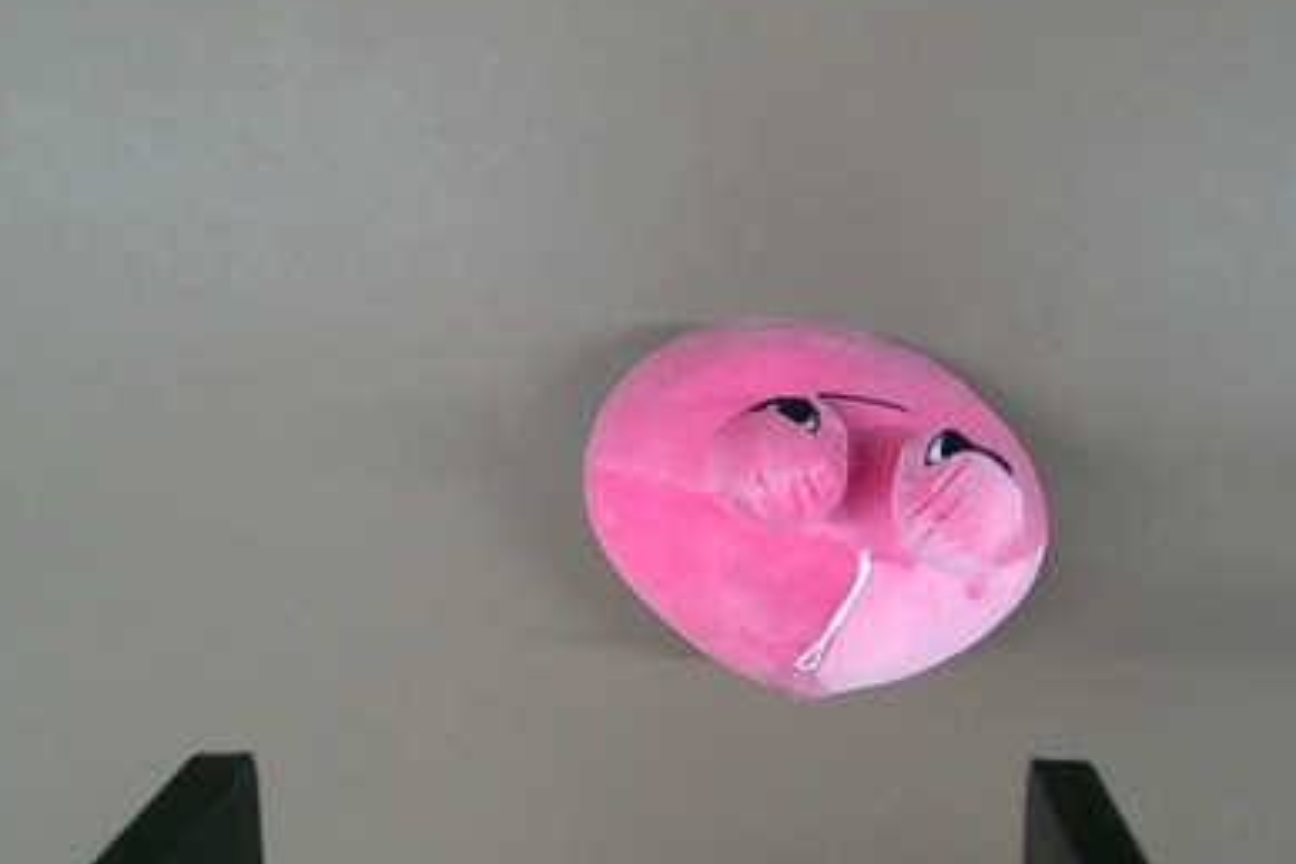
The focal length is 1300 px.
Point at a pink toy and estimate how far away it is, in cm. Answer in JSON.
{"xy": [815, 500], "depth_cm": 42.5}
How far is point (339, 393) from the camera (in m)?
0.614
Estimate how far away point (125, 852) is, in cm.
12.7
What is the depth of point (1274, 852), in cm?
63.3
